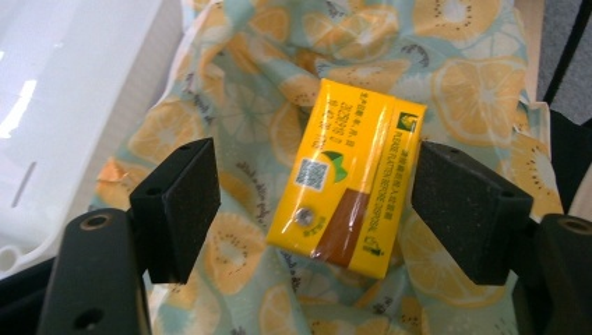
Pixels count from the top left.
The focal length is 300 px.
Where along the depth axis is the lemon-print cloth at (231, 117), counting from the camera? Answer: 19.2cm
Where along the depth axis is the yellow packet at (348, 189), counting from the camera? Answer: 10.1cm
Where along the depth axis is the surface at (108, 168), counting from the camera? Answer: 18.0cm
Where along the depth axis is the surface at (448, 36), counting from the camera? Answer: 16.5cm
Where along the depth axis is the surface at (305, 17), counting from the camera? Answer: 18.9cm
